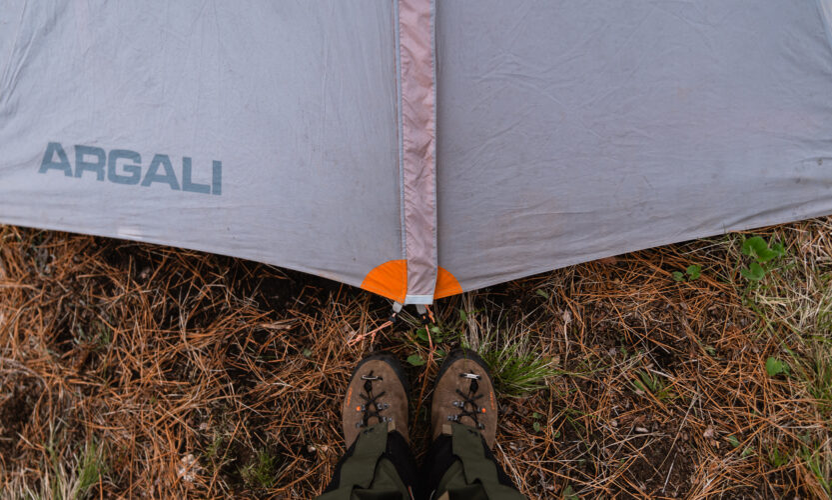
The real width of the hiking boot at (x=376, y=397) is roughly 4.7 inches.
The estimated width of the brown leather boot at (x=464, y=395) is 4.6 inches.
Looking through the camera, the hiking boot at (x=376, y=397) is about 37.6 inches away.
